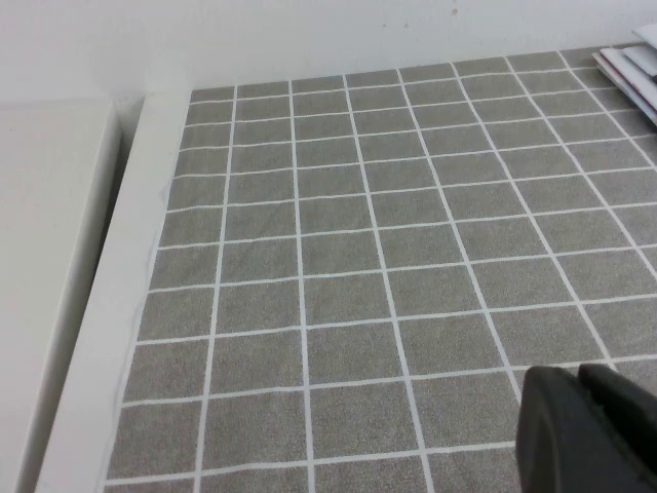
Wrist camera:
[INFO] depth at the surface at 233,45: 549 millimetres
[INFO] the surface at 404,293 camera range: 361 millimetres
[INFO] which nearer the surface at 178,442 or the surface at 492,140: the surface at 178,442
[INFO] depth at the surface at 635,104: 512 millimetres
